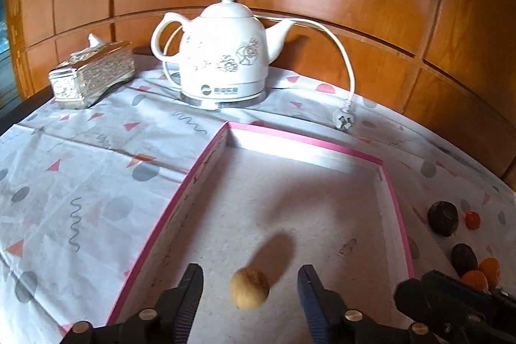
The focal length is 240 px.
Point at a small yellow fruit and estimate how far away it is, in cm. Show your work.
Position in the image: (250, 288)
Edges: (230, 288), (269, 288)
Apparent span = 269 - 230 = 39 px
Physical span: about 2.3 cm
Depth = focal length * physical span / apparent span = 240 * 2.3 / 39 = 14.2 cm
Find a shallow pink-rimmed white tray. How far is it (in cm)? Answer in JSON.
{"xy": [275, 201], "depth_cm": 21.3}
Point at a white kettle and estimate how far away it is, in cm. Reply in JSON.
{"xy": [226, 51], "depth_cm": 27.7}
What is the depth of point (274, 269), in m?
0.167
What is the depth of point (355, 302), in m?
0.152
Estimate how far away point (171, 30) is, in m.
0.420
